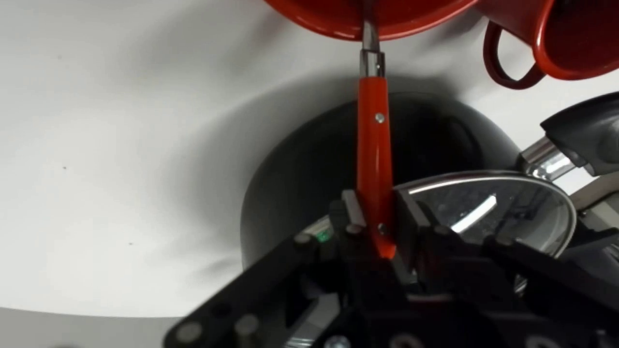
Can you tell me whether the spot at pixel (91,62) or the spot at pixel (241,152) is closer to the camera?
The spot at pixel (91,62), by the look of it.
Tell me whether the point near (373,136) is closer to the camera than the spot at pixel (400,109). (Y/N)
Y.
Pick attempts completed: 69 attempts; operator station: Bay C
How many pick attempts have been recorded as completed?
A total of 69 pick attempts have been completed.
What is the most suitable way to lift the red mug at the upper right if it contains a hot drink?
By its handle
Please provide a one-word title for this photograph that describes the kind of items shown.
Kitchenware
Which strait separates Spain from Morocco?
The Strait of Gibraltar separates Spain from Morocco.
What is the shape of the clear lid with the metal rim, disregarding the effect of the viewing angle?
Round
